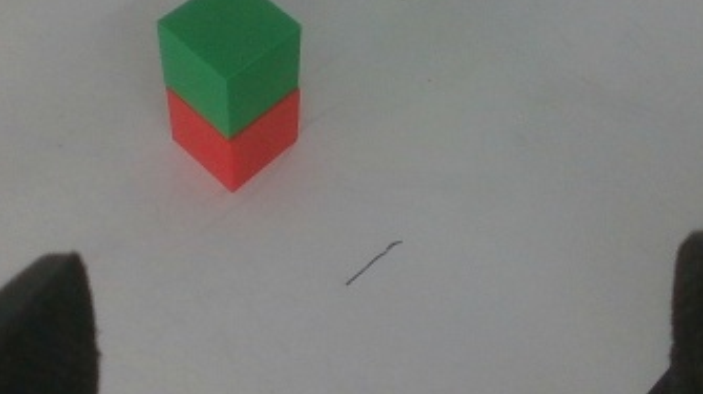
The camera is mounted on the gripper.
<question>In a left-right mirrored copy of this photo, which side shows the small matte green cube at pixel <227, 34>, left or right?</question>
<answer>right</answer>
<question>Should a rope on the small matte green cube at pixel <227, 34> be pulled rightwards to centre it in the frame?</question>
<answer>yes</answer>
